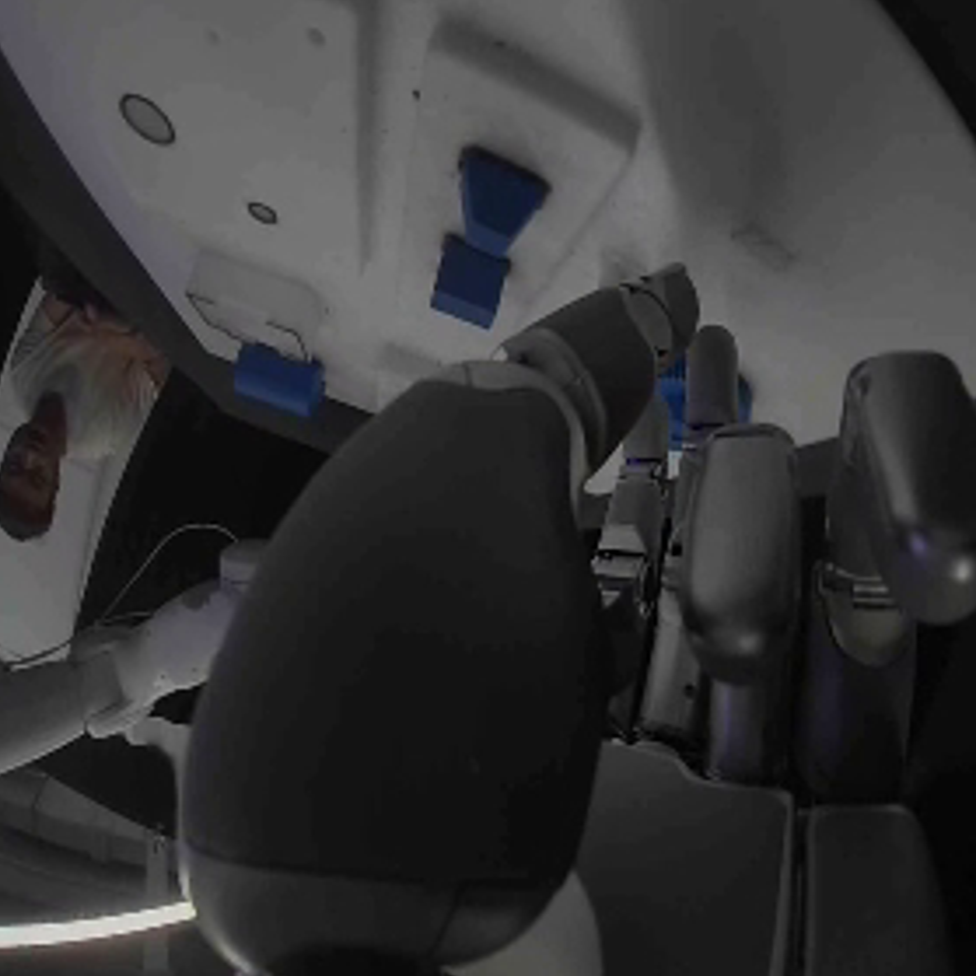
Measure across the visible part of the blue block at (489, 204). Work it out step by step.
True span ≈ 2.0 cm
Opposite edges: (469, 244), (510, 163)
Apparent span = √((510 − 469)² + (244 − 163)²) = 91 px
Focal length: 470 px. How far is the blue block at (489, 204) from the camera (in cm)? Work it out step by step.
Depth = focal length × true span ÷ apparent span = 470 × 2.0 ÷ 91 = 10.3 cm
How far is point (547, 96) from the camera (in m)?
0.093
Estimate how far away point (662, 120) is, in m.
0.097
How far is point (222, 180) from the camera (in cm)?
13.1
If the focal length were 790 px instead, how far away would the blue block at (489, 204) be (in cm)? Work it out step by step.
Depth = focal length × true span ÷ apparent span = 790 × 2.0 ÷ 91 = 17.4 cm
